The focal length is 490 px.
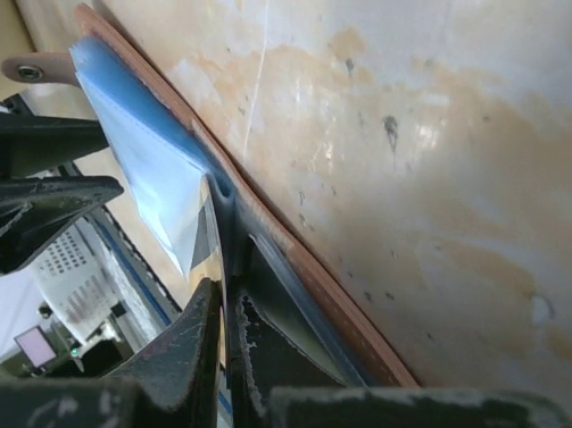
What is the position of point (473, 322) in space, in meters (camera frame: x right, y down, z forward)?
(0.028, 0.017, 0.078)

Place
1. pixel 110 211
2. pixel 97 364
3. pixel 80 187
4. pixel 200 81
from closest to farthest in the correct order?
pixel 200 81, pixel 80 187, pixel 110 211, pixel 97 364

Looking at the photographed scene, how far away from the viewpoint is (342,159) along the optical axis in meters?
0.083

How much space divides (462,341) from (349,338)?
0.104 ft

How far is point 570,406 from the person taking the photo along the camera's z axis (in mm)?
70

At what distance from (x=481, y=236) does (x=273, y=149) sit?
0.048 meters

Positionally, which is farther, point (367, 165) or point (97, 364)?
point (97, 364)

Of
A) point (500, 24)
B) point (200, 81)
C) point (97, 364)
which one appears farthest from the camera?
point (97, 364)

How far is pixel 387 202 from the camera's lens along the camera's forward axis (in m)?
0.080

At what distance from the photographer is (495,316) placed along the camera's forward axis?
0.238ft

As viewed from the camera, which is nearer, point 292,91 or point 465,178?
point 465,178

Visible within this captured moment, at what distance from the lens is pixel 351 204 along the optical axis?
0.089 meters

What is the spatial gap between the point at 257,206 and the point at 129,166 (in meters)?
0.064

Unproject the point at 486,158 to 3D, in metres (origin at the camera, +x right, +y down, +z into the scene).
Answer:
(0.023, -0.006, 0.059)

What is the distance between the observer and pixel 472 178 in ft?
0.206

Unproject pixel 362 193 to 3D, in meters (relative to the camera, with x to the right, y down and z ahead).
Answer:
(0.013, -0.003, 0.084)

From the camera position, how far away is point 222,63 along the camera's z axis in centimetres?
10.0

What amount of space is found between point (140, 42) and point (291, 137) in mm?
66

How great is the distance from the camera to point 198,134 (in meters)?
0.124

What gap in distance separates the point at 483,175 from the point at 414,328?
0.041 meters

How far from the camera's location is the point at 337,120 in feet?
0.259

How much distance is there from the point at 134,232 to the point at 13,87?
0.399 feet

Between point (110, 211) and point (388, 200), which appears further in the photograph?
point (110, 211)
